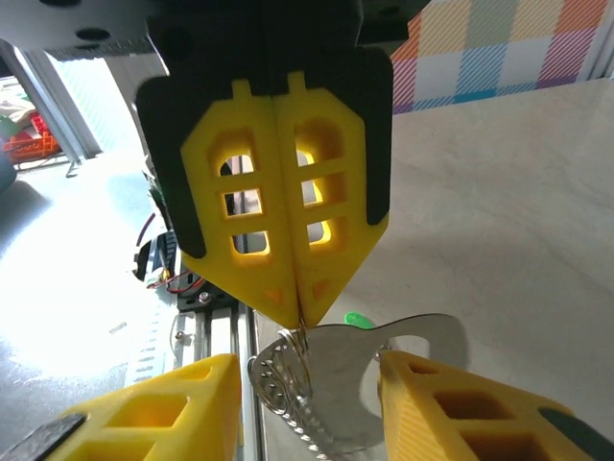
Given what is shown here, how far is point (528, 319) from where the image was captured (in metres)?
0.380

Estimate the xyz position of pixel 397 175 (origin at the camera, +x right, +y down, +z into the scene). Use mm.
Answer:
(143, -85, 568)

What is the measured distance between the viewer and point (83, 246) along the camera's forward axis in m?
0.530

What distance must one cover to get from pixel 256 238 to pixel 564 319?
0.351 m

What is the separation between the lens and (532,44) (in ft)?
2.323

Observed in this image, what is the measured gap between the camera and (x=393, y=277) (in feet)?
1.427

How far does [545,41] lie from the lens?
2.326 feet

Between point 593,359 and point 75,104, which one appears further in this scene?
point 75,104

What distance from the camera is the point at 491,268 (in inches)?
16.89

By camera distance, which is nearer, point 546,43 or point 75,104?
point 75,104

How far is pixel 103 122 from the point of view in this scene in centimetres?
68.1

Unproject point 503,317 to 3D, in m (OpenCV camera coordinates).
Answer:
(0.206, 0.088, 0.384)

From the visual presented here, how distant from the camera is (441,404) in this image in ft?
0.237

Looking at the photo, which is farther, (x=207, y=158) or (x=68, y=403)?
(x=68, y=403)

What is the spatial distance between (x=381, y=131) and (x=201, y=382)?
0.212 ft

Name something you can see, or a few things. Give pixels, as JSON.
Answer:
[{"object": "keyring", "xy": [278, 384]}]

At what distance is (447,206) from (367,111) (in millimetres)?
468
